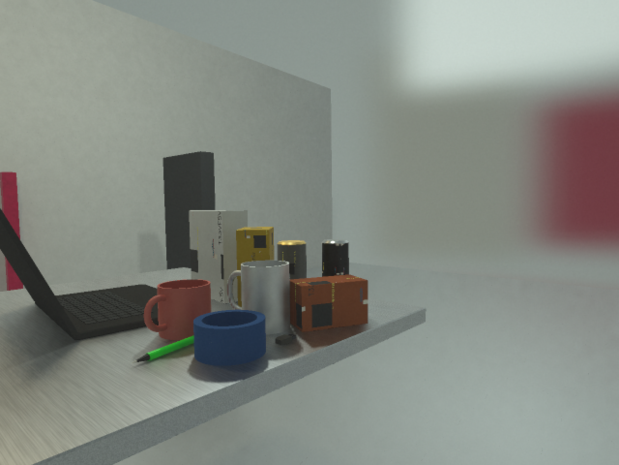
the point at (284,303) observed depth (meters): 0.68
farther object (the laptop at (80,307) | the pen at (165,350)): laptop
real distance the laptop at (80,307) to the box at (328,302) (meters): 0.49
